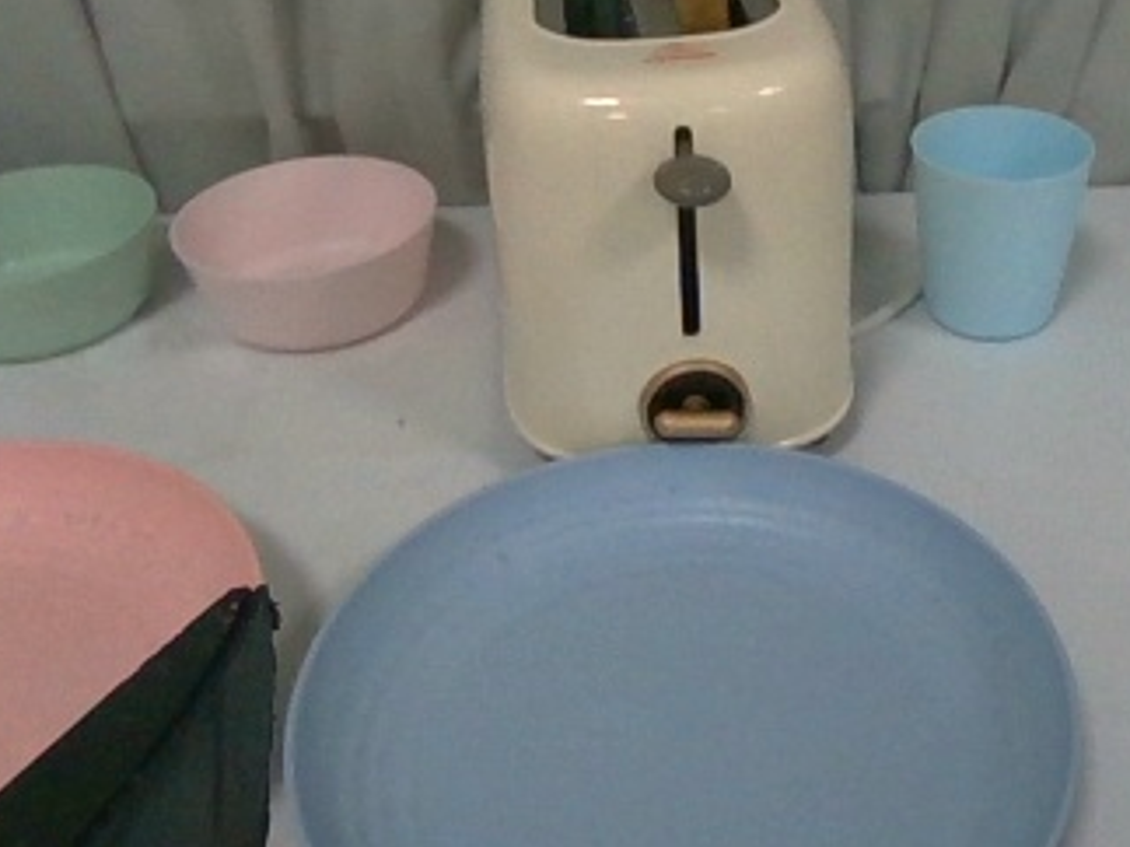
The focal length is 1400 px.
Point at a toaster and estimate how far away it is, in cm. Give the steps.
Location: (669, 169)
Edge pixels: (490, 187), (850, 171)
Apparent span = √((850 - 490)² + (187 - 171)²) = 360 px
Physical span ≈ 12.5 cm
Distance from the camera = focal length × physical span / apparent span = 1400 × 12.5 / 360 = 48.6 cm
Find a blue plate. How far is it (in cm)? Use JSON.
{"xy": [687, 740], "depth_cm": 41.5}
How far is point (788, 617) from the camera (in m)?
0.457
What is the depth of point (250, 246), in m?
0.665
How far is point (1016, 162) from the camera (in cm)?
63.0
